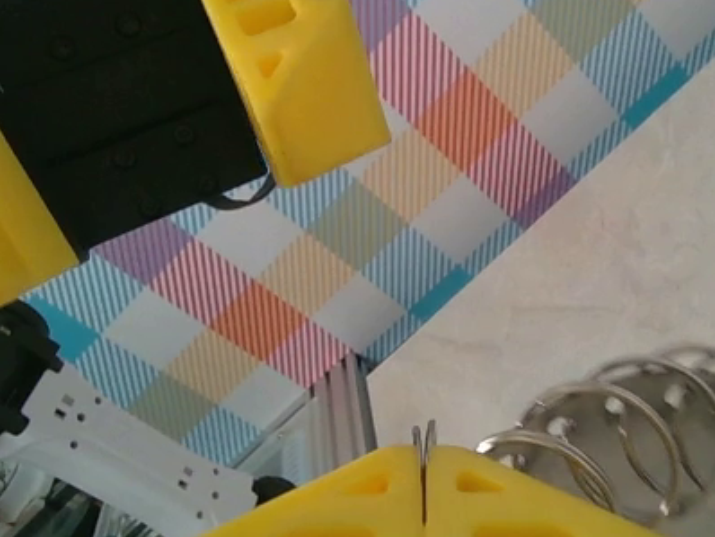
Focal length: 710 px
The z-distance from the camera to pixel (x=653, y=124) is 710 mm.
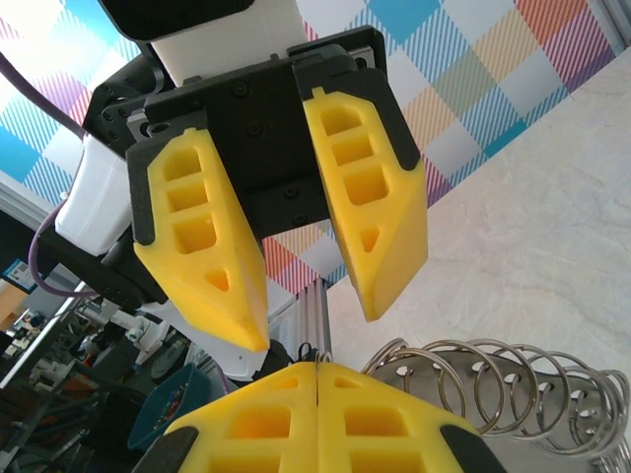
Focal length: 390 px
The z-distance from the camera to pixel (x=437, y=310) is 566 mm.
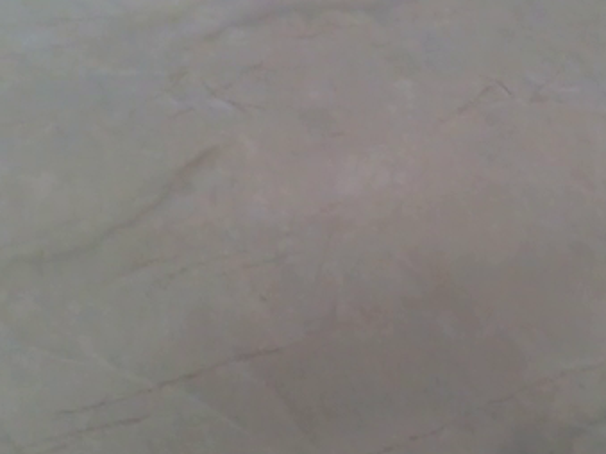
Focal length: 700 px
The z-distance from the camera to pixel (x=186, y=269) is 205 mm.
